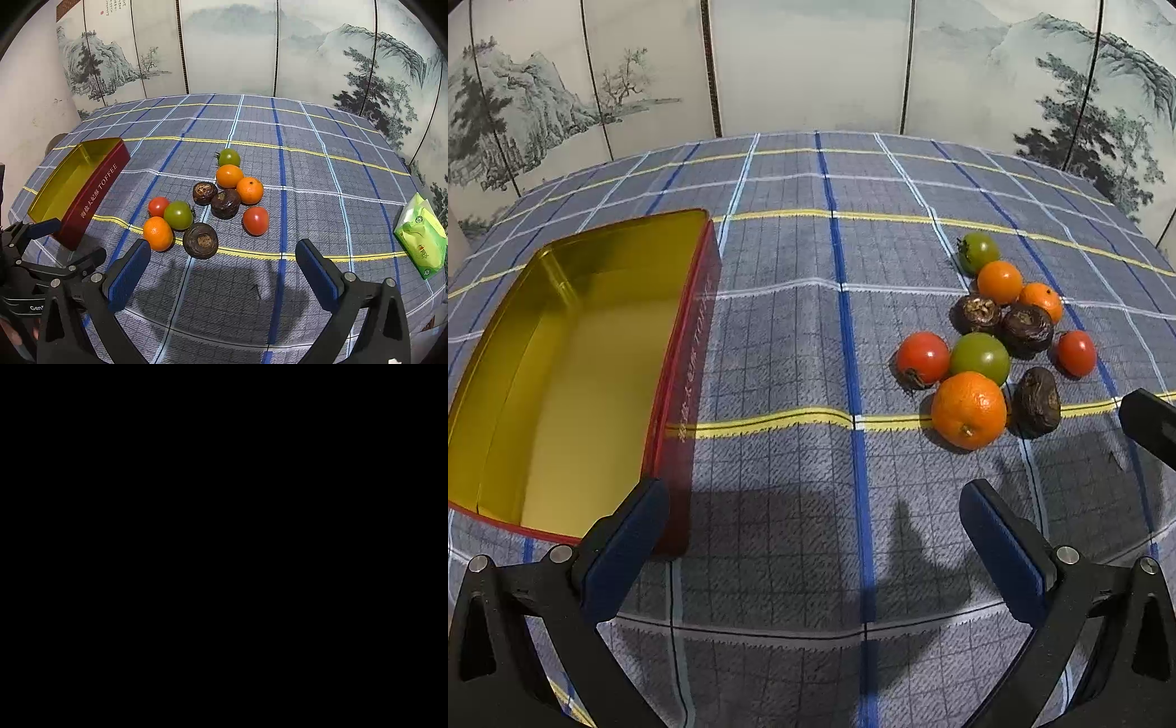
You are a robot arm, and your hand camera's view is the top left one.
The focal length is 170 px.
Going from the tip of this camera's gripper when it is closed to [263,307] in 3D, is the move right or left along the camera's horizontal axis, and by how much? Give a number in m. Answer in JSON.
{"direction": "right", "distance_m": 0.042}

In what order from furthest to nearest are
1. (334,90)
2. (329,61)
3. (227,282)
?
1. (334,90)
2. (329,61)
3. (227,282)

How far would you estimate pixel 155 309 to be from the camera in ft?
0.481

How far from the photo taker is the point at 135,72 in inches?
37.79

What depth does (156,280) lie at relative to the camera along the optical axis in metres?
0.170

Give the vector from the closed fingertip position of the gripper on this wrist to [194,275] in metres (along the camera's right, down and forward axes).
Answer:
(-0.032, 0.060, 0.046)

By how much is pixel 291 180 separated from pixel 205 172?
0.142 m

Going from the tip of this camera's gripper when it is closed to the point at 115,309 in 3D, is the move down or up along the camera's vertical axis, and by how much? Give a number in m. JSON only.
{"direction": "down", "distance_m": 0.017}

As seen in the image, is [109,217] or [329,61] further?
[329,61]

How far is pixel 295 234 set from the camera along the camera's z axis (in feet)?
0.657

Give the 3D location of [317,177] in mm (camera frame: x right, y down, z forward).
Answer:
(166, -23, 269)

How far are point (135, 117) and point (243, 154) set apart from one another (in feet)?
1.363

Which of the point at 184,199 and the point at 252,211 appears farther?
the point at 184,199

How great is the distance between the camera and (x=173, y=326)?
0.135 metres

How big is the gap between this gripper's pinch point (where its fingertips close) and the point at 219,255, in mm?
74

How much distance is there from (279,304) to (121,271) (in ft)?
0.522

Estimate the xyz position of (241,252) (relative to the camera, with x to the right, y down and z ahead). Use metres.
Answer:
(0.022, 0.073, 0.193)

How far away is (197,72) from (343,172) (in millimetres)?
888

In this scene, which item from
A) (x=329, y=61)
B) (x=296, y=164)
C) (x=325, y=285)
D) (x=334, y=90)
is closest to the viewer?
(x=325, y=285)

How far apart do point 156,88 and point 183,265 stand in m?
1.225

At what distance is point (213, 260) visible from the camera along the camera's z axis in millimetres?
187

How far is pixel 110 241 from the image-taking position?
19.6 cm

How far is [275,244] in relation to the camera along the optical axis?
0.197m

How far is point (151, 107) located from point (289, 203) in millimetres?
567

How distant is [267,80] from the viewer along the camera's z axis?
0.759 meters

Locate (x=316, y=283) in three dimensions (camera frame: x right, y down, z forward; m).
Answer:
(0.049, 0.049, 0.071)

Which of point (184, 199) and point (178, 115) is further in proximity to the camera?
point (178, 115)
